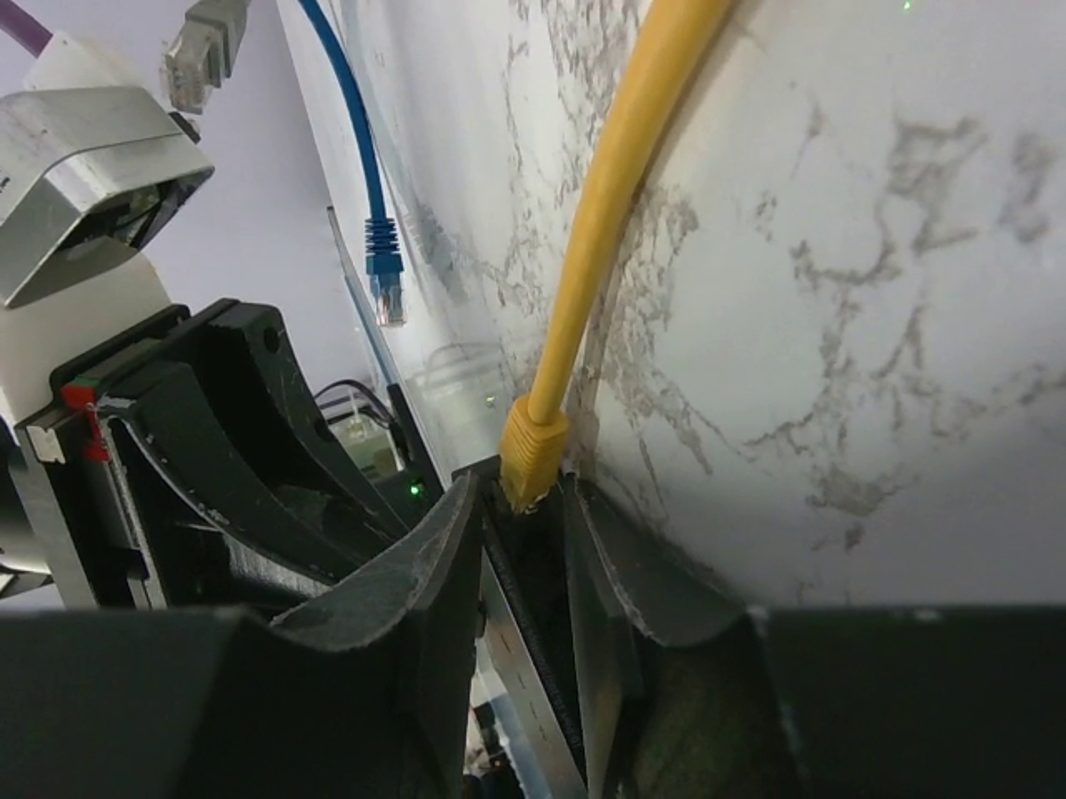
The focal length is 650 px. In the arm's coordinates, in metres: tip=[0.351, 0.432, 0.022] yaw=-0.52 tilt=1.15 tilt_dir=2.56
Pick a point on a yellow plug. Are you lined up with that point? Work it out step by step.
Yellow plug: pixel (530, 448)
Spot straight below the gripper: (521, 492)
Offset right in the image ≈ 0.006 m
Offset up in the image ≈ 0.020 m
Image right, in the arm's axes = (cos(yaw), sin(yaw)) = (cos(-0.52), sin(-0.52)) = (0.868, -0.497)
Image up, in the arm's axes = (-sin(yaw), cos(yaw)) = (0.497, 0.868)
Move = offset right * image right + offset up * image up = 0.006 * (0.868, -0.497) + 0.020 * (0.497, 0.868) = (0.015, 0.014) m
Target = tip + move = (0.351, 0.432) + (0.015, 0.014) = (0.366, 0.446) m
Distance to move = sqrt(0.015^2 + 0.014^2) = 0.021 m
Lined up (within 0.02 m)? 0.021 >= 0.02, so no
